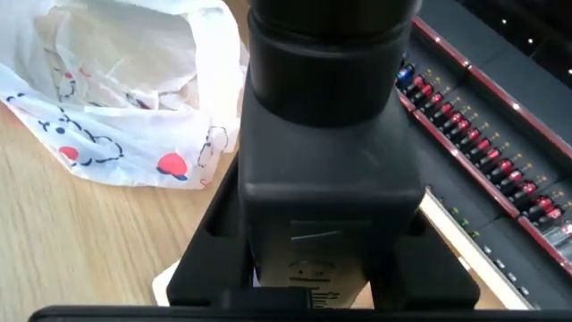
Find the distance between the surface at (58, 36) and the surface at (206, 44). Measure in mm. Answer in JSON.
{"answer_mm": 169}
Nearer to camera: the surface at (112, 293), or the surface at (197, 249)? Answer in JSON.
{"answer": "surface at (197, 249)"}
Which is the more distant of the surface at (206, 44) and the surface at (555, 76)? Answer in JSON.
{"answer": "surface at (555, 76)"}
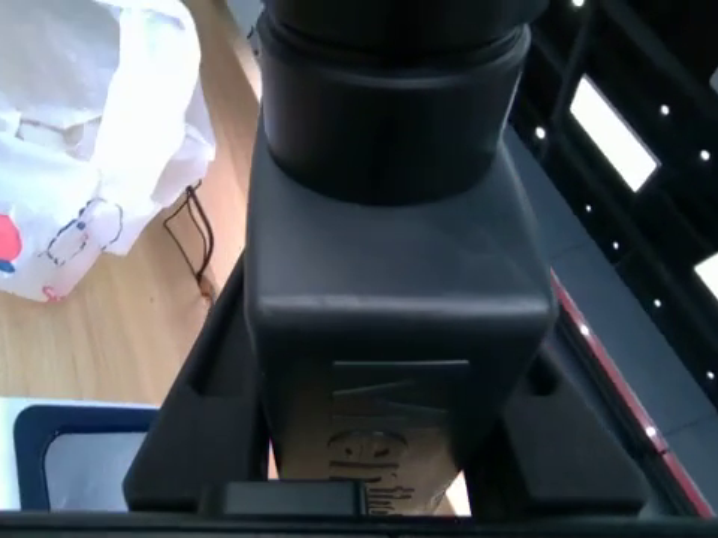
Find the distance between the dark bottle at (391, 269) and the surface at (380, 190). Measure in mm. Answer in JSON.
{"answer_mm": 10}
Nearer to camera: the surface at (380, 190), or the surface at (93, 174)? Answer in JSON.
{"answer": "surface at (380, 190)"}
Which is the more distant of the surface at (506, 432) and the dark bottle at (391, 269)? Answer in JSON.
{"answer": "surface at (506, 432)"}
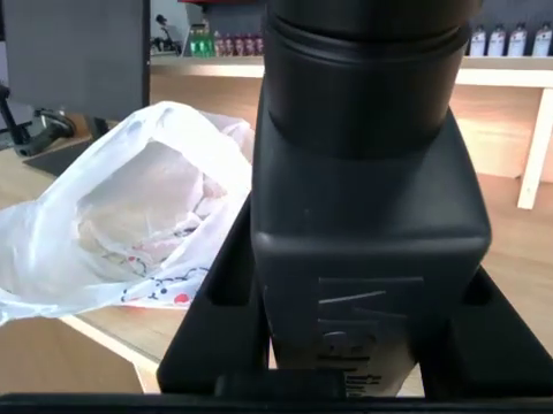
Find the distance between the surface at (51, 224) and the black container at (369, 207). Measure in mm. Answer in JSON.
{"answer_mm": 501}
Nearer to camera: the surface at (51, 224), or the black container at (369, 207)? Answer in JSON.
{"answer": "black container at (369, 207)"}
Which is the more distant of the surface at (257, 300) and the surface at (250, 386)? Answer in JSON.
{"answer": "surface at (257, 300)"}
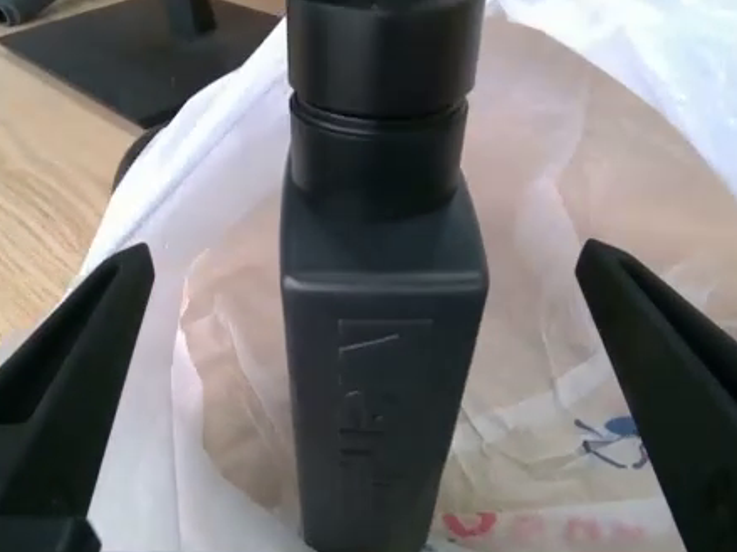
Find the distance between the surface at (240, 89) and the surface at (76, 36). Measure in mm. Answer in JSON.
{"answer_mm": 389}
Nearer to camera: the packet at (596, 447), or the surface at (687, 457)? Answer in JSON.
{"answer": "surface at (687, 457)"}
Which is the more distant of the surface at (131, 188) and the shopping bag at (635, 180)? Answer in JSON.
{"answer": "shopping bag at (635, 180)"}
